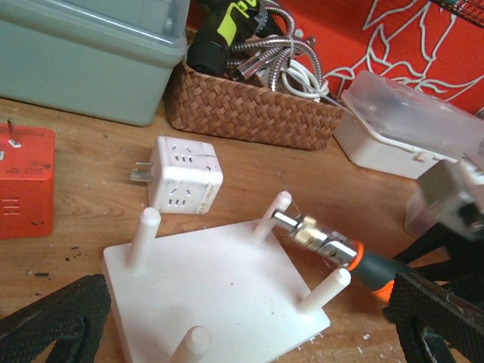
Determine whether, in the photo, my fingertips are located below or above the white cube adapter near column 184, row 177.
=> below
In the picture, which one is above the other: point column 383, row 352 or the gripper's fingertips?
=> the gripper's fingertips
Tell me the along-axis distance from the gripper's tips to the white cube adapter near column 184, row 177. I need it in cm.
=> 16.1
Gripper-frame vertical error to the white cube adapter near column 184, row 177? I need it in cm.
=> 3.3 down
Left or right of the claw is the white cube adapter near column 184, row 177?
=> left
